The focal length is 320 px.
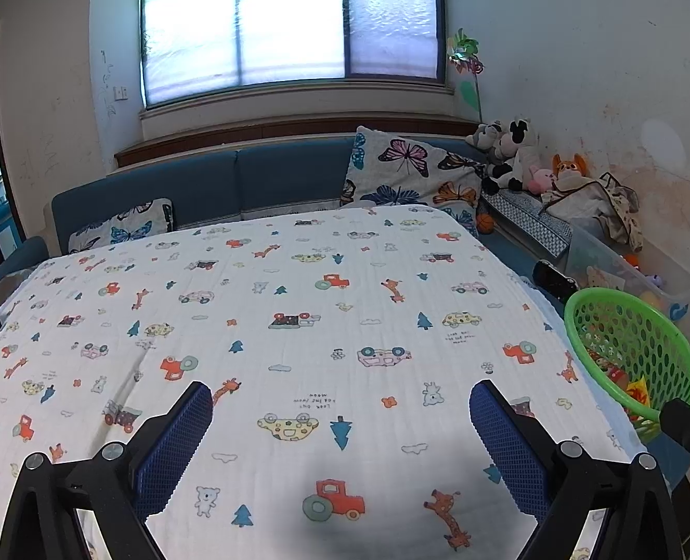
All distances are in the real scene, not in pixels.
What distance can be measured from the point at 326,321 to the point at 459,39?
1550 millimetres

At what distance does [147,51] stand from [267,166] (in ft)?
4.79

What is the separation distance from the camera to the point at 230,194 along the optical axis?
1.27 meters

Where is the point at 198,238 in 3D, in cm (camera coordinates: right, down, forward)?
(-28.0, -8.1, 56.5)

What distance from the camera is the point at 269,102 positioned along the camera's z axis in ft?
5.63

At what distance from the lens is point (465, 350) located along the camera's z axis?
31.6 centimetres

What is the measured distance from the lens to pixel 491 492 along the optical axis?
0.609 feet

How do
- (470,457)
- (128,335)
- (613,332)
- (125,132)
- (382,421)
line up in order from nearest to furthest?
(470,457) → (382,421) → (128,335) → (613,332) → (125,132)

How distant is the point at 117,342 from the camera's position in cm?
33.0

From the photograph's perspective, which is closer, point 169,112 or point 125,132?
point 125,132

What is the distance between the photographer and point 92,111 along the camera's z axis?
1.04 m

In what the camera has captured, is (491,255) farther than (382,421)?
Yes

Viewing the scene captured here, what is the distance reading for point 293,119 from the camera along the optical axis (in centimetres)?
153.7

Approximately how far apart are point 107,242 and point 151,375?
1.07 meters

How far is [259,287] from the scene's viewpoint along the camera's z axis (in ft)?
1.39

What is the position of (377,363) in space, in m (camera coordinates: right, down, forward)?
(0.032, 0.082, 0.307)

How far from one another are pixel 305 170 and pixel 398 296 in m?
1.02

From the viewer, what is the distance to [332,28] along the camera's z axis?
5.242 ft

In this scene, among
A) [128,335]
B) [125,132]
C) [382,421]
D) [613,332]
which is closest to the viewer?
[382,421]

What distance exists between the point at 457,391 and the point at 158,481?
0.27 meters

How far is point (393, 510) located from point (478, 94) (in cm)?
183.5

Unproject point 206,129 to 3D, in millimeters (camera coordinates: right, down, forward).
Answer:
(-786, -874, 1566)

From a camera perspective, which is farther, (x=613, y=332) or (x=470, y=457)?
(x=613, y=332)
